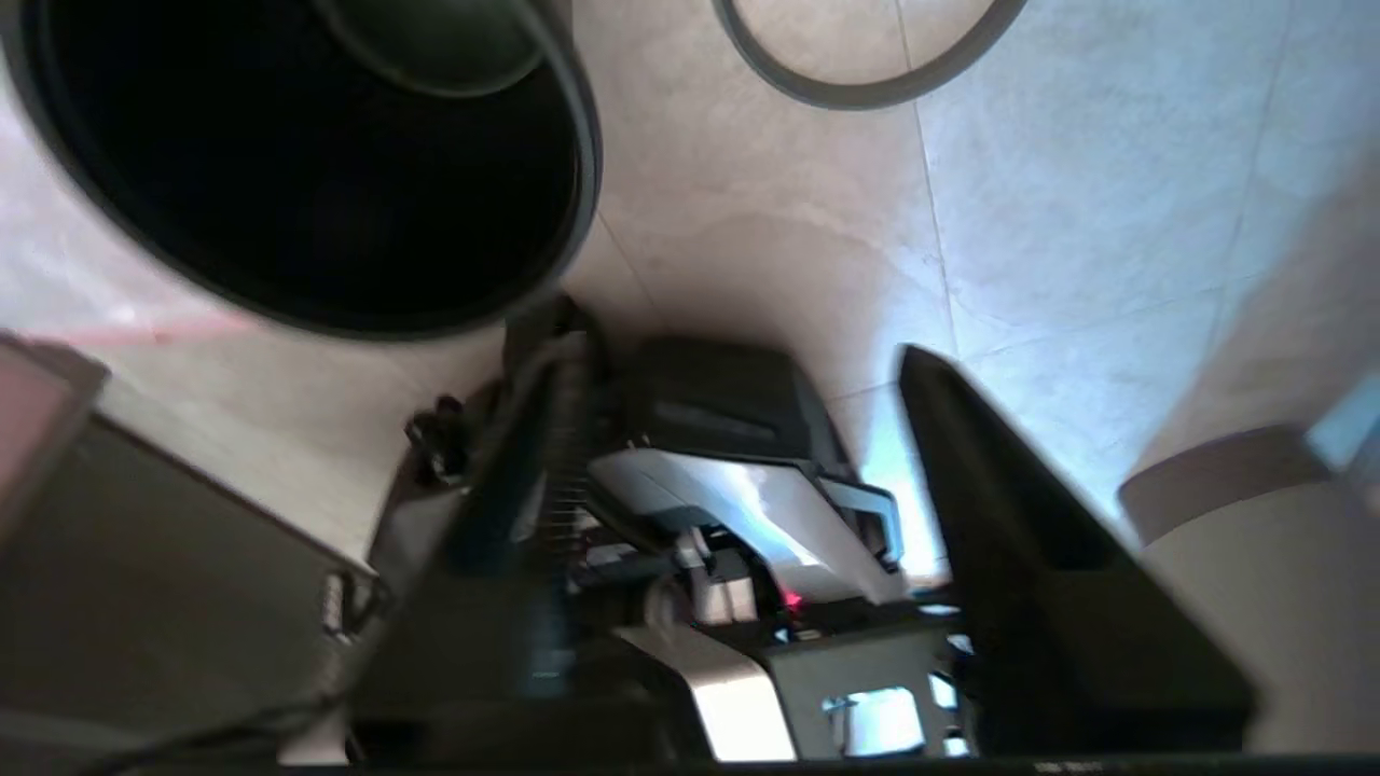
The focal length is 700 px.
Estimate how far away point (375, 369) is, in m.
0.815
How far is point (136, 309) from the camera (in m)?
0.677
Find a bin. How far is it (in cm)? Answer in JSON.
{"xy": [325, 162], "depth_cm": 47.5}
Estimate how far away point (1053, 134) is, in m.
0.650
